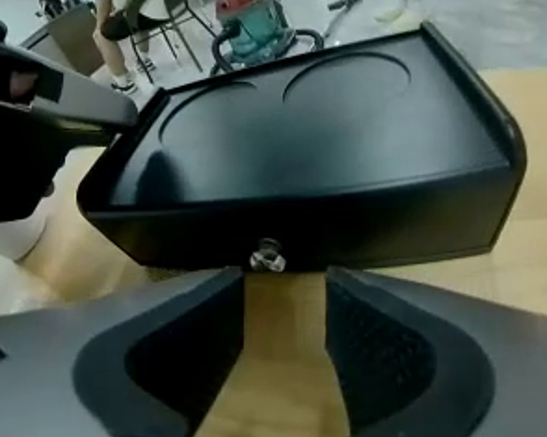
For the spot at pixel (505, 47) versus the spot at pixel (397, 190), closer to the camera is the spot at pixel (397, 190).
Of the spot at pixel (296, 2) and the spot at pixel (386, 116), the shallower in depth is the spot at pixel (386, 116).
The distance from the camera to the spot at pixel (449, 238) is 5.2 in.
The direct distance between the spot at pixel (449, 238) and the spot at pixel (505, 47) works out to 50.5 in.
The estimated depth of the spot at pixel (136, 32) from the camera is 53.7 in.
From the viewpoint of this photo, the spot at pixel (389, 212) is 4.8 in away.
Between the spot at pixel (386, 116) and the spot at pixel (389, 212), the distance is 2.1 in.
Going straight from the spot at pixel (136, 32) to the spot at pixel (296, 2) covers 52.5 in.
